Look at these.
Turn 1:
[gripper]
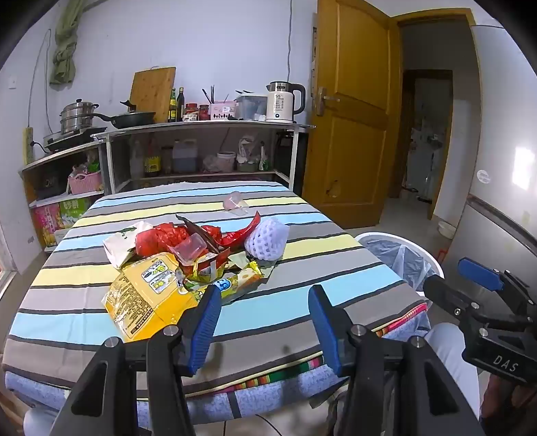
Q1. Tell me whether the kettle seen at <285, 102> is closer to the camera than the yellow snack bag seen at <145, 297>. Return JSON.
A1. {"value": false}

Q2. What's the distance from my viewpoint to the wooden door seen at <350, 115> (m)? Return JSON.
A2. {"value_m": 1.20}

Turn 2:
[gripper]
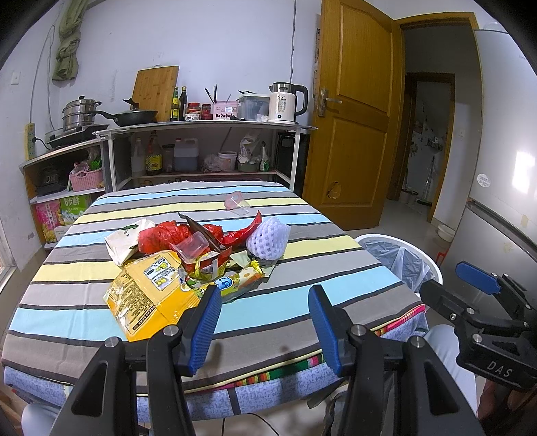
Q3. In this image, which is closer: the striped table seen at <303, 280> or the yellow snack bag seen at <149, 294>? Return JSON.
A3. {"value": "yellow snack bag"}

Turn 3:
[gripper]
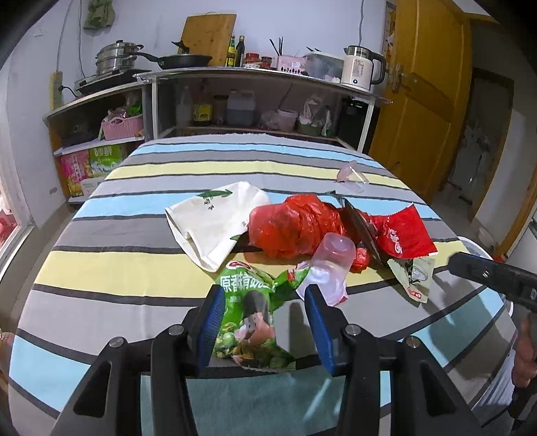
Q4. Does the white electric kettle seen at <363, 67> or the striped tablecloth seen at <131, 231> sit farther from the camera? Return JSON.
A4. {"value": "white electric kettle"}

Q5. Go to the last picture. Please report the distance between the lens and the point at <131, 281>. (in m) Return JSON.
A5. {"value_m": 0.13}

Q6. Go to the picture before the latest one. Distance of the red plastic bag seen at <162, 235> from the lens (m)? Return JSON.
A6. {"value_m": 0.25}

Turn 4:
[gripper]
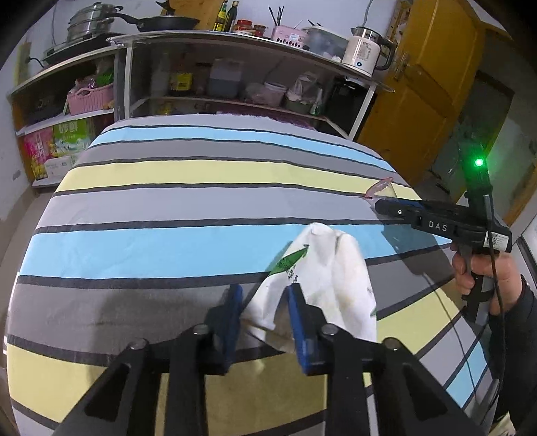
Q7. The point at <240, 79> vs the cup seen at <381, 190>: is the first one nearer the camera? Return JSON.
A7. {"value": false}

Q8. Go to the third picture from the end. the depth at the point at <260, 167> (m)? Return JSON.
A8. {"value_m": 1.40}

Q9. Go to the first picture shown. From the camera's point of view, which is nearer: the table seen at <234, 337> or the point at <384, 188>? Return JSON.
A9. {"value": "table seen at <234, 337>"}

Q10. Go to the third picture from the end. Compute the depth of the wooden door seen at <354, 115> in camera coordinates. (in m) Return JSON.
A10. {"value_m": 1.20}

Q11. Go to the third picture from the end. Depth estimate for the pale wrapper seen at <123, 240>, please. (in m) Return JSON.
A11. {"value_m": 0.27}

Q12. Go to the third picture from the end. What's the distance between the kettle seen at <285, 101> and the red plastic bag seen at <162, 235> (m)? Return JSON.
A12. {"value_m": 0.99}

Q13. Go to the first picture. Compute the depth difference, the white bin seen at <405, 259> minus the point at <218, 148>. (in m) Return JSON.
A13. {"value_m": -0.94}

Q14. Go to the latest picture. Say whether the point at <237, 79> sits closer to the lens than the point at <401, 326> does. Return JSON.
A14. {"value": false}

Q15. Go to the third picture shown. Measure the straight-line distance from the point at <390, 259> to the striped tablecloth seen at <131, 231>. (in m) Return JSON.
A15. {"value_m": 0.25}

